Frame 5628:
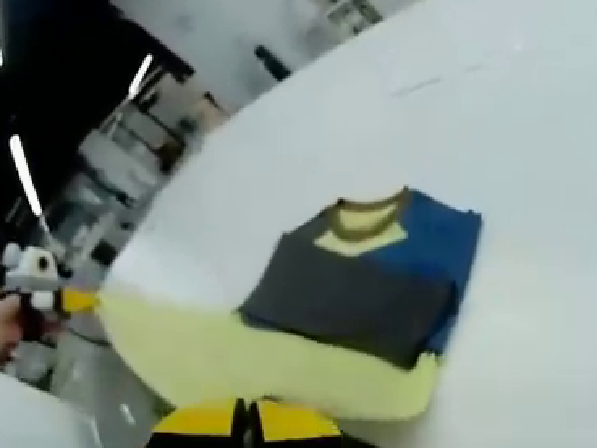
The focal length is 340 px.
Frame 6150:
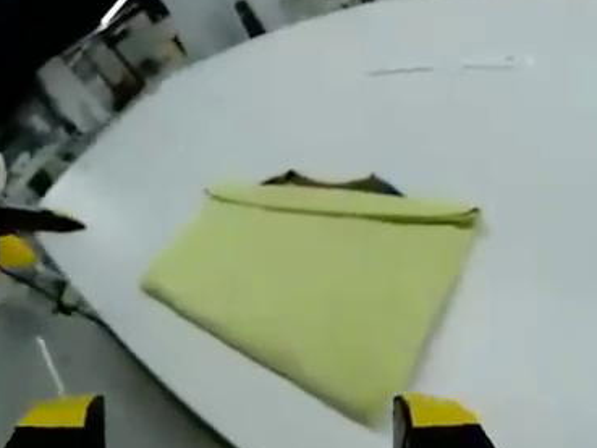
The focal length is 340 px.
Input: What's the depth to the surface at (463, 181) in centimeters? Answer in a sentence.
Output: The depth of the surface at (463, 181) is 31.1 cm.
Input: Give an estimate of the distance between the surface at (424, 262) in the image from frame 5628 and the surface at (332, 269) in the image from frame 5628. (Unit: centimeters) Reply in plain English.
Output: Straight-line distance, the surface at (424, 262) in the image from frame 5628 to the surface at (332, 269) in the image from frame 5628: 13.2 cm.
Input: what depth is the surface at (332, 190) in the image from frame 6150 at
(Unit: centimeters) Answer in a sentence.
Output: Along the camera's viewing axis, the surface at (332, 190) in the image from frame 6150 is 38.2 cm out.
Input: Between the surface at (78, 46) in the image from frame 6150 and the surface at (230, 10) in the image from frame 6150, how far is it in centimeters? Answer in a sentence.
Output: The segment joining the surface at (230, 10) in the image from frame 6150 and the surface at (78, 46) in the image from frame 6150 has a length of 319.0 cm.
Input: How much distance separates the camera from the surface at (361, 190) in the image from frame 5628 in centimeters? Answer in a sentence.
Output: Looking through the camera, the surface at (361, 190) in the image from frame 5628 is about 51.4 cm away.
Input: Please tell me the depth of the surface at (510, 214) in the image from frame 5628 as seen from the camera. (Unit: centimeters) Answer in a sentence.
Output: The camera is separated from the surface at (510, 214) in the image from frame 5628 by 29.7 cm.
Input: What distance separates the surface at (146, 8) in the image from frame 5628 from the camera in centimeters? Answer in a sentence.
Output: Seen from the camera, the surface at (146, 8) in the image from frame 5628 lies at a depth of 285.8 cm.
